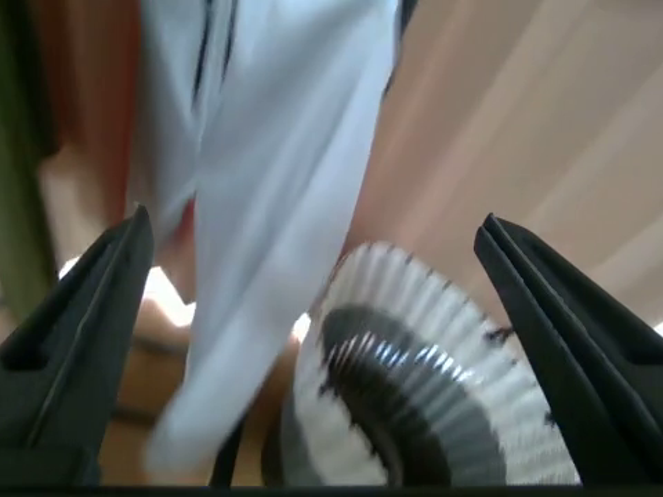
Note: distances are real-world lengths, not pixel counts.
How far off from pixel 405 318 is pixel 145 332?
1.826 feet

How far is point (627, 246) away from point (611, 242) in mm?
30

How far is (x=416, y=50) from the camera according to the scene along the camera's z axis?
1.982 ft

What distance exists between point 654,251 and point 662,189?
0.149m

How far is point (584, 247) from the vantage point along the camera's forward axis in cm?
85.5

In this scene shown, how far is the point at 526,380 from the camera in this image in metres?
0.692

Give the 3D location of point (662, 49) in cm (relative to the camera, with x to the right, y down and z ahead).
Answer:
(41.2, -25.1, 60.5)

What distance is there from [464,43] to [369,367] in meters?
0.642

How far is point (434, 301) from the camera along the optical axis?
793mm

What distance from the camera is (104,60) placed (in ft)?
1.728

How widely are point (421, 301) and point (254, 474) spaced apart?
46.9 centimetres

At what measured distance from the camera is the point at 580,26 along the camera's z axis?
59.4 cm

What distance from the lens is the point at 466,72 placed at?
63.6 cm

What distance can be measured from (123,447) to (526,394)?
71.7 centimetres

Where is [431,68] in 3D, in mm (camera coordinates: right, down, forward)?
(134, -247, 629)

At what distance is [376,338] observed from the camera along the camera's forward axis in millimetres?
925

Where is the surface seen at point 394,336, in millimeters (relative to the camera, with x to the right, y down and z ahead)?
(119, 171, 895)

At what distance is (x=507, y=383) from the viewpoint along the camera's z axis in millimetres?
723
